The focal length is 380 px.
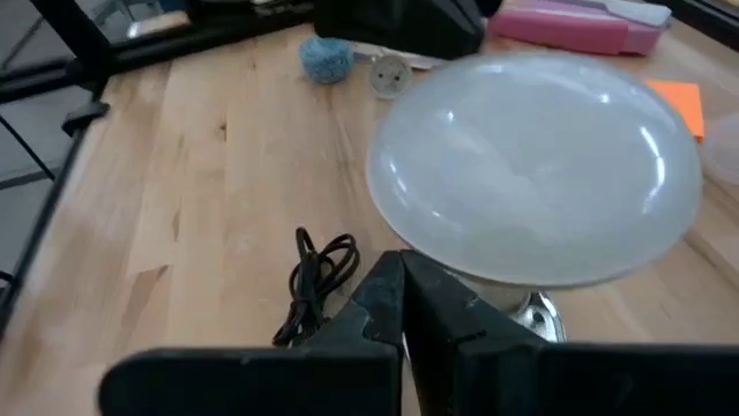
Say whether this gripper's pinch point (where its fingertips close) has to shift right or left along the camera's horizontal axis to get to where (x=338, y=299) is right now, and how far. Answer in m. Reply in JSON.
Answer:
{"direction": "left", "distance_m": 0.033}

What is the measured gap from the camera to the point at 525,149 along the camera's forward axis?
0.111 metres

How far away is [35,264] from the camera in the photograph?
341 mm

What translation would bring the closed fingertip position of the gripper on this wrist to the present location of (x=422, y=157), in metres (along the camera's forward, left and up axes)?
(0.004, -0.005, 0.033)

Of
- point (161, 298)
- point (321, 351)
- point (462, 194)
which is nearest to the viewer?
point (321, 351)

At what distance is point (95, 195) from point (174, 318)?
7.67 inches

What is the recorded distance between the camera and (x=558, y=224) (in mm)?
99

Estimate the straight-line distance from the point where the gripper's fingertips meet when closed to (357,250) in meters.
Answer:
0.188

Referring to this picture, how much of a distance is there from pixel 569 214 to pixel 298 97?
39.0 centimetres

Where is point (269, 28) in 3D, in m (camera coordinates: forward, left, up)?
(0.552, 0.148, 0.265)

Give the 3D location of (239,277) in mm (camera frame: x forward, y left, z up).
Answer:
(299, 104, -56)

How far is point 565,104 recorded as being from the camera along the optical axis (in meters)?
0.118

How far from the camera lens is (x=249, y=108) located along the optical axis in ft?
1.448

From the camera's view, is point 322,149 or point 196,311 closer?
point 196,311

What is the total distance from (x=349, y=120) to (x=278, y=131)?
3.07 inches

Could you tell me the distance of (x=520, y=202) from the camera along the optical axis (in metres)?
0.102

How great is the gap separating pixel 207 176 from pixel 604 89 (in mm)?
354

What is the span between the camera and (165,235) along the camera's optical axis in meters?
0.339

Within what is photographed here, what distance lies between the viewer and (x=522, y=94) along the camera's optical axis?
0.402 ft

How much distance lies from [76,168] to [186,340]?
0.930 feet

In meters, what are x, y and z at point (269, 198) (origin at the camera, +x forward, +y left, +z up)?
(0.347, 0.093, 0.008)

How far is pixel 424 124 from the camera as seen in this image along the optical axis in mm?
121

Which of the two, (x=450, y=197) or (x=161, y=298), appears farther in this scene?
(x=161, y=298)

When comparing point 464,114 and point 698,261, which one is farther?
point 698,261

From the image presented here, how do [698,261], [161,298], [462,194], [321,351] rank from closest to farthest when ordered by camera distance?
[321,351]
[462,194]
[698,261]
[161,298]

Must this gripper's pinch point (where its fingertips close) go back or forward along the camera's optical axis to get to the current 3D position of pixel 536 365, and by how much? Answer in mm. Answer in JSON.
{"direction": "back", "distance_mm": 72}

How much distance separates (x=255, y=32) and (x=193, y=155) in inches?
9.91
